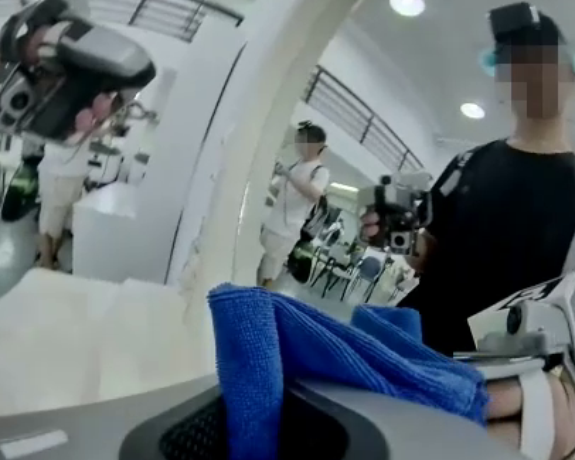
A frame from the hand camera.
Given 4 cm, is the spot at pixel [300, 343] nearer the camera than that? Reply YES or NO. NO.
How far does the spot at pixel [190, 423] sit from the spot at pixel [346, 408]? 5.6 cm.
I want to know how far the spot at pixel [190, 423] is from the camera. 5.0 cm.
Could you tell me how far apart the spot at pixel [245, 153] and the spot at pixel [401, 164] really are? 521.9 cm.
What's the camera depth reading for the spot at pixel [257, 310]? 7.4 cm.
